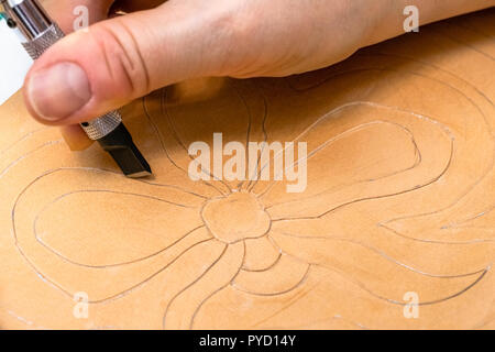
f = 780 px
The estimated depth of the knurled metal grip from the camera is 21 cm.
